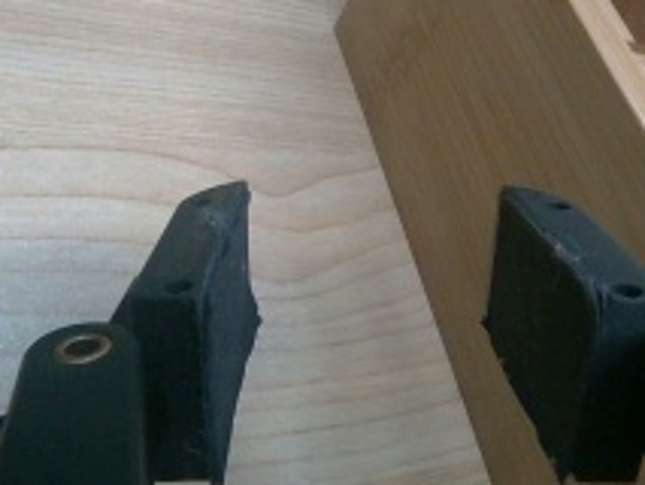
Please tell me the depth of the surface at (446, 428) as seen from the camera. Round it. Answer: 6 in
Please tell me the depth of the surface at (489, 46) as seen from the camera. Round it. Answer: 6 in
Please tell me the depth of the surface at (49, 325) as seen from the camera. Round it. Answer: 5 in
